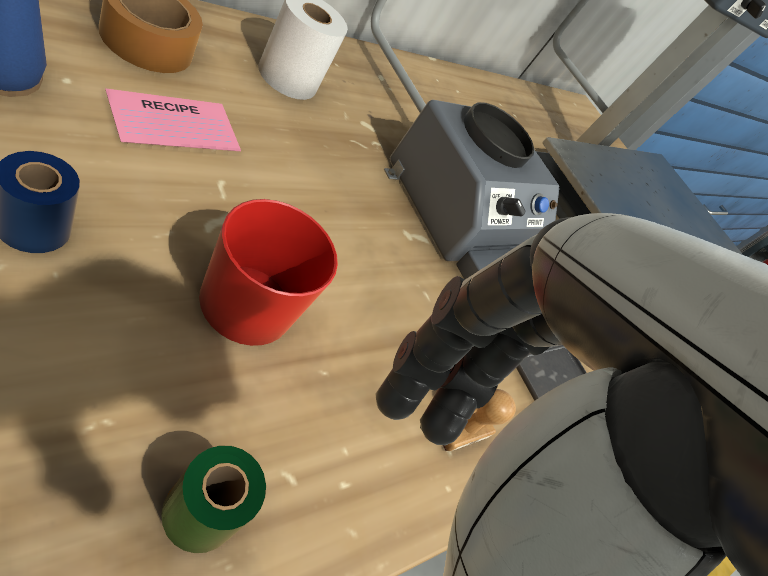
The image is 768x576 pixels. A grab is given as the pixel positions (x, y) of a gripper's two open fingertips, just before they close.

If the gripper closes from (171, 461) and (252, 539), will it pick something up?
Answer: Yes

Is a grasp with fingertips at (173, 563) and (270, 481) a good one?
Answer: Yes

